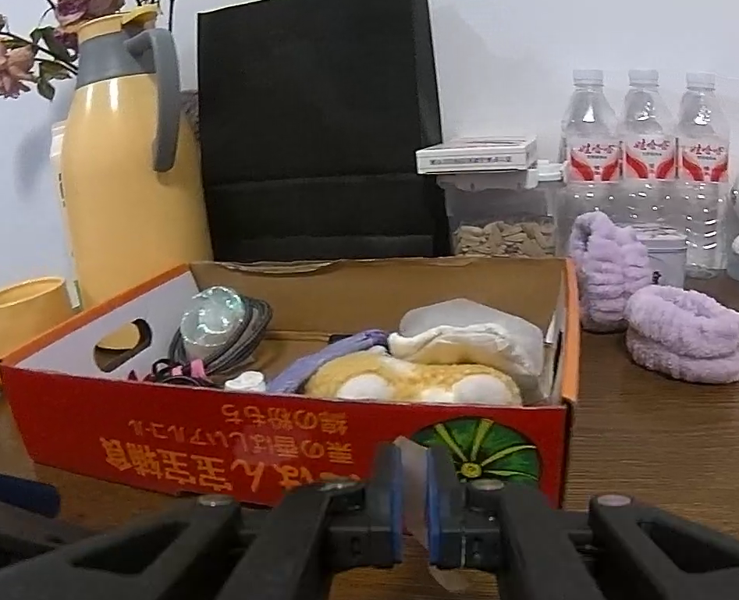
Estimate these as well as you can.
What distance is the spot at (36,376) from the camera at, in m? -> 0.288
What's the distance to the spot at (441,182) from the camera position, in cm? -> 53.5
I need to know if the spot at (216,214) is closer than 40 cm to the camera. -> No.
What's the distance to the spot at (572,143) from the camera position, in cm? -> 56.3
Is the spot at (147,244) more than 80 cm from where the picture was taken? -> No.
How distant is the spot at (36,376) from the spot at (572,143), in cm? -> 52.6
